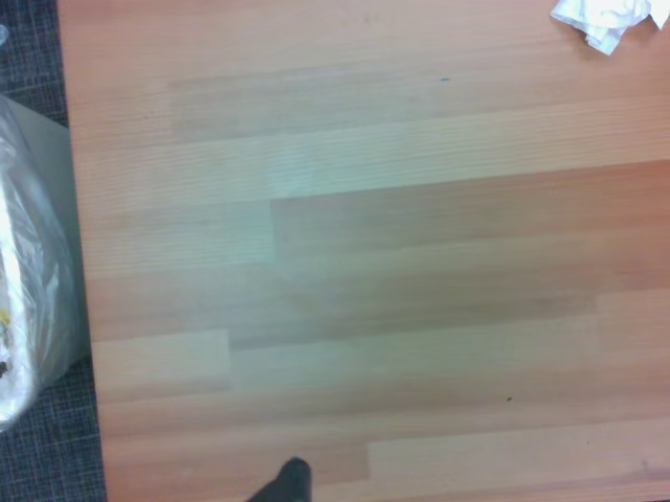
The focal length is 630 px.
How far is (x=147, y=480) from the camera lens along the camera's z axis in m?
0.44

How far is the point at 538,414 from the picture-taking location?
1.446 feet

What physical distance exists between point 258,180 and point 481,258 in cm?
16.5

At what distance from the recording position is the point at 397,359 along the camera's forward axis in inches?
17.28

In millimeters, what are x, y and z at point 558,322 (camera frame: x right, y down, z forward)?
(149, 47, 439)

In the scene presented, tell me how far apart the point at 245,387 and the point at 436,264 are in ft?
0.52

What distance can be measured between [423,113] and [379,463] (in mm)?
247

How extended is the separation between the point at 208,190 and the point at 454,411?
0.756 ft

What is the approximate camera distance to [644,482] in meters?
0.44

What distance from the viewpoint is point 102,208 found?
17.08 inches

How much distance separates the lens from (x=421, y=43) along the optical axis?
0.44m

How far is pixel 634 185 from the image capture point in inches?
17.25

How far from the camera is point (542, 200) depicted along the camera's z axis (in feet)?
1.44

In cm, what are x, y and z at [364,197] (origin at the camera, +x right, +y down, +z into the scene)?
(1.5, -4.0, 43.7)

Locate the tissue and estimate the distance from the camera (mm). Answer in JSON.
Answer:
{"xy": [606, 19], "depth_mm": 425}
